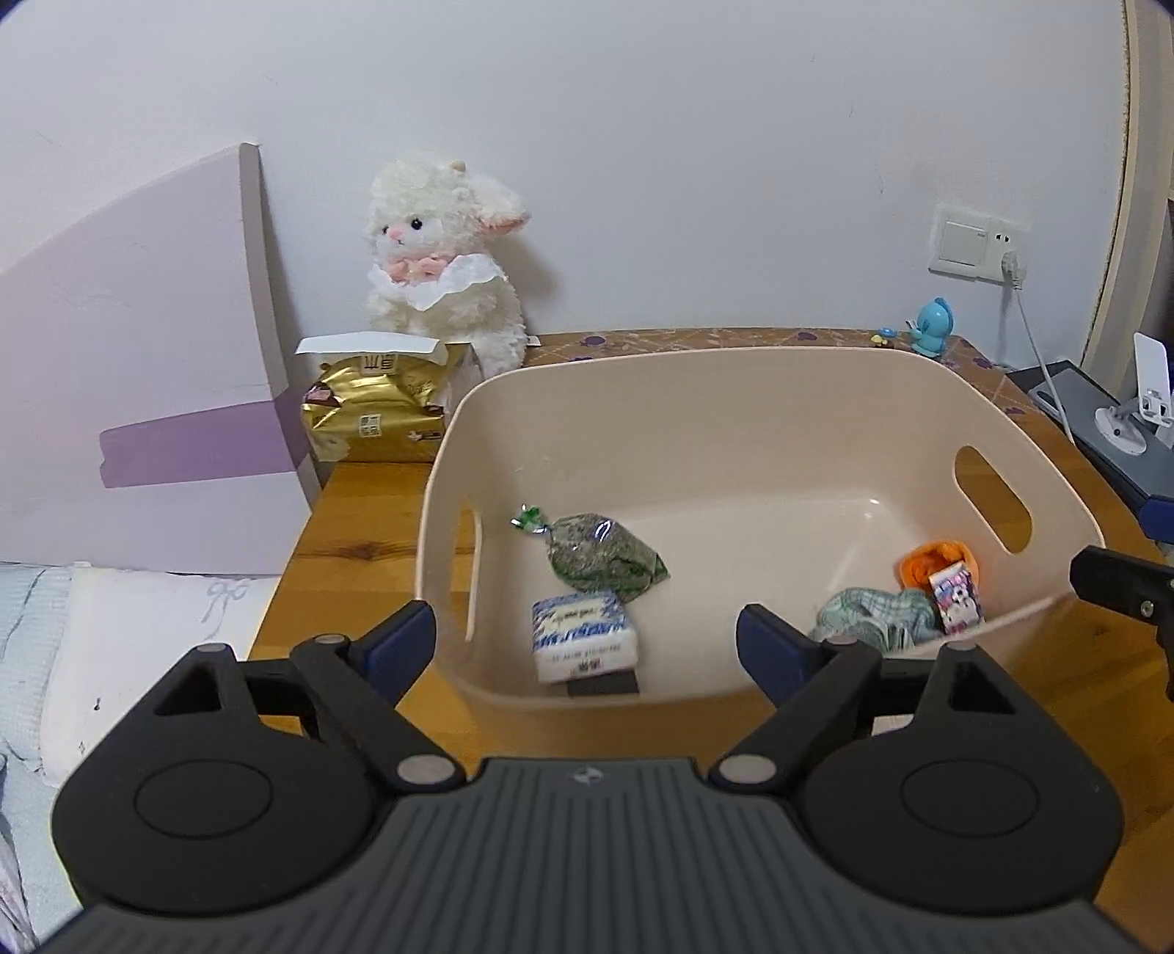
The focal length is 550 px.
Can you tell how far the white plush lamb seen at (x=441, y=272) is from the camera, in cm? Close to 45.4 cm.
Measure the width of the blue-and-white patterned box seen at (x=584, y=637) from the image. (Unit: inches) Just about 1.8 in.
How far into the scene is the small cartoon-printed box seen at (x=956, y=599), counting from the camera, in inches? I'd say 9.4 in.
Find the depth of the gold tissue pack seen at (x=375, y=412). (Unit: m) 0.417 m, roughly.
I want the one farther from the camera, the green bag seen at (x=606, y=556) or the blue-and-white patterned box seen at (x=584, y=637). Farther: the green bag
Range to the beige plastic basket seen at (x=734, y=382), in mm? 314 mm.
